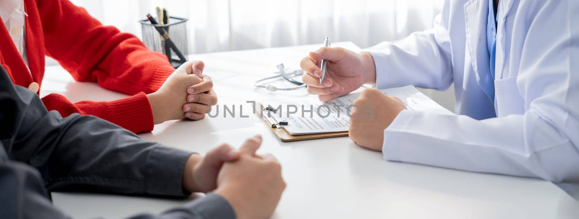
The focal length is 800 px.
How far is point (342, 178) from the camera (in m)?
1.214
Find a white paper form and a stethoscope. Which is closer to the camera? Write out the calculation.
White paper form: pixel (341, 111), depth ≈ 145.7 cm
Stethoscope: pixel (283, 76), depth ≈ 166.7 cm
Depths: 145.7 < 166.7
Closer: white paper form
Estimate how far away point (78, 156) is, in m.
1.202
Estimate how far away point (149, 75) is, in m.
1.581
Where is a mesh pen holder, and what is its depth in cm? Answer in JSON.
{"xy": [173, 34], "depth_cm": 175.4}
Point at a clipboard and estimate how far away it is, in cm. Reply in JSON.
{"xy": [285, 133], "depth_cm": 136.3}
